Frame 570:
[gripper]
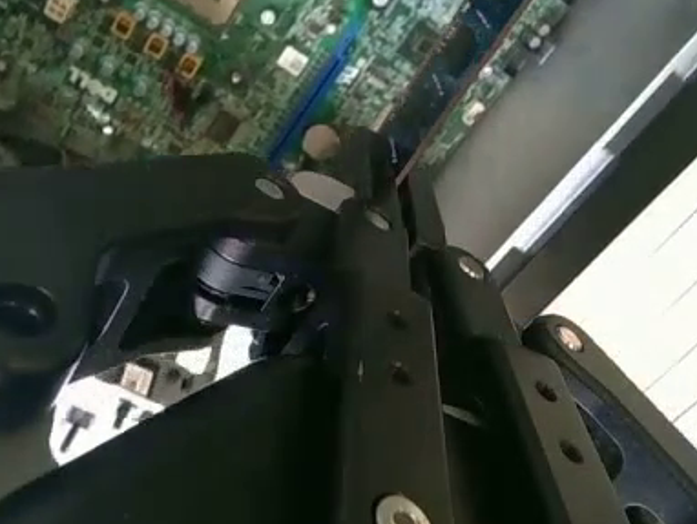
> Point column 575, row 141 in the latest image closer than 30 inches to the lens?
Yes
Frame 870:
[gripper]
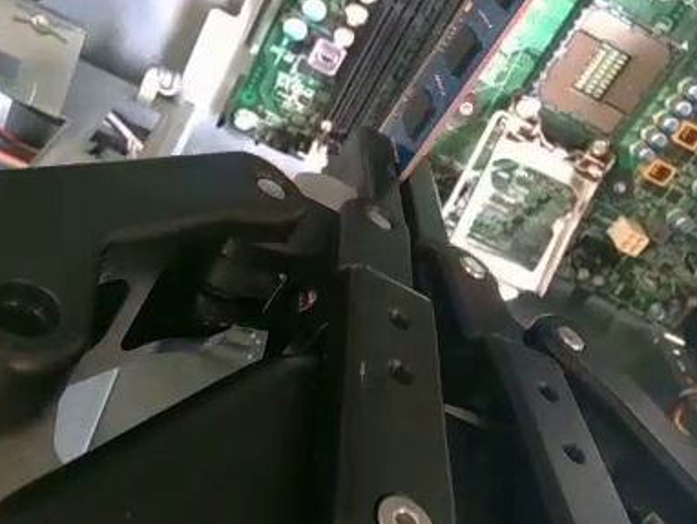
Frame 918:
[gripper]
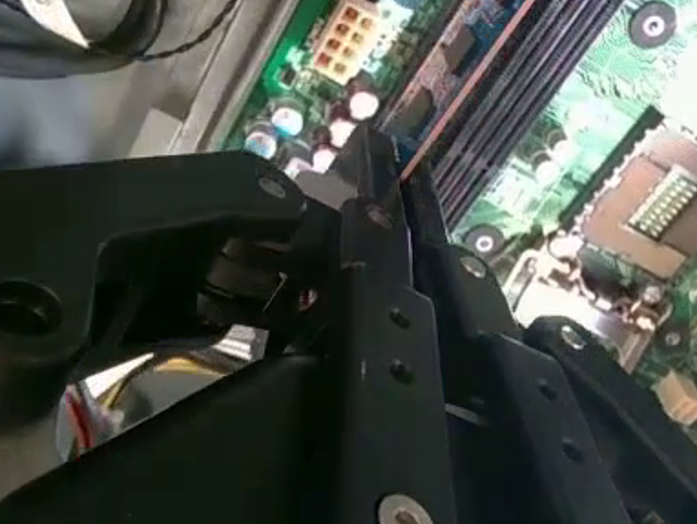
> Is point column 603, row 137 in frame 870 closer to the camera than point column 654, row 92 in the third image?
No
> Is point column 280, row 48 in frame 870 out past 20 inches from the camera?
No
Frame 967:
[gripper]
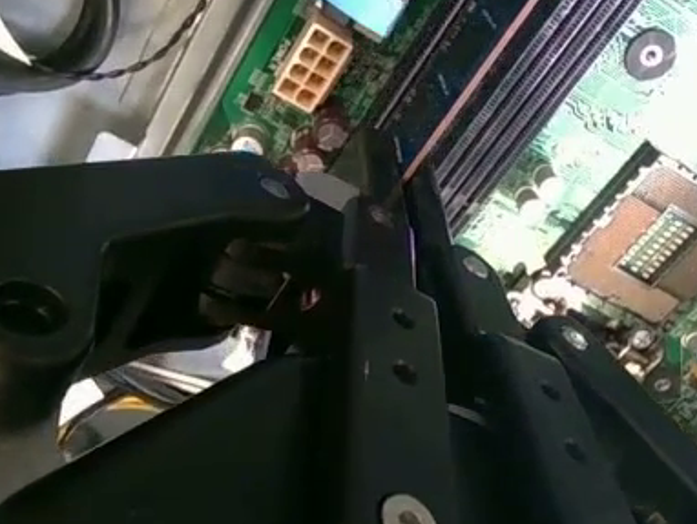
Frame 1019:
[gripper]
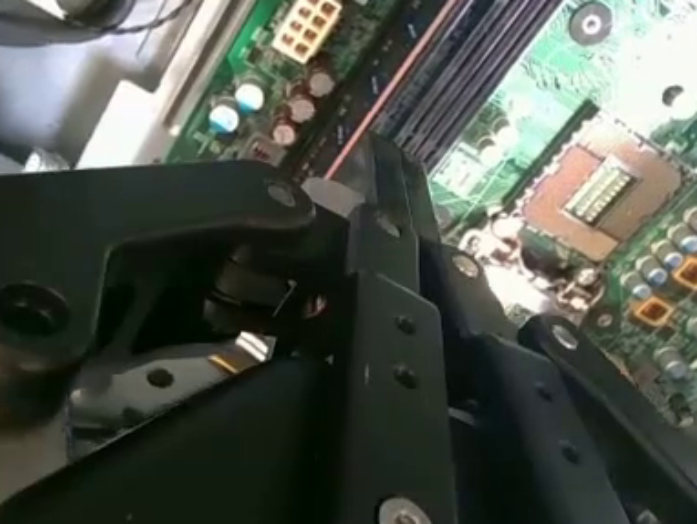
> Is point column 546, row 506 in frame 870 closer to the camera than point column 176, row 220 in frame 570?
Yes
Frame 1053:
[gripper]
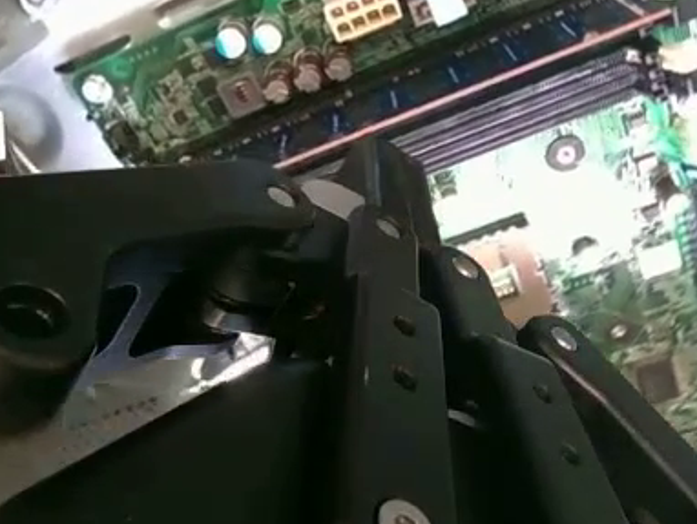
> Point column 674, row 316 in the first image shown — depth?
18.7 inches
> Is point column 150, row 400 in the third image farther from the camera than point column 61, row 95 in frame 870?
Yes
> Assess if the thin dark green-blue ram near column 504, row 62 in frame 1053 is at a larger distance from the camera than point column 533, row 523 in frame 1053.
Yes
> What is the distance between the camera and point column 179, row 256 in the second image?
3.7 inches
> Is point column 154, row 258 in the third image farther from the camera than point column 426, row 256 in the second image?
No
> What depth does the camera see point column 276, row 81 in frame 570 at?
14.7 inches
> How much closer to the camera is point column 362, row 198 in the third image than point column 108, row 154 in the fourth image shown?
2.0 inches
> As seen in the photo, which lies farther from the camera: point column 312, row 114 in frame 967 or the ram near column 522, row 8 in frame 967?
Point column 312, row 114 in frame 967
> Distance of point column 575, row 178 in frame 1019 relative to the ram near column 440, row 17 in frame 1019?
3.3 inches
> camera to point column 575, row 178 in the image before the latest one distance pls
8.6 inches
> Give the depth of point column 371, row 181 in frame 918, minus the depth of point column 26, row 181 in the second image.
2.0 inches
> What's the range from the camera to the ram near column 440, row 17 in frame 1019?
6.1 inches
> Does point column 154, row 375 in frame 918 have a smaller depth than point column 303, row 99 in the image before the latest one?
No
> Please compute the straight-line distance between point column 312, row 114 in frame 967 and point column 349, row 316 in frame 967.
3.3 inches
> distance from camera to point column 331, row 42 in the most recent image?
7.5 inches
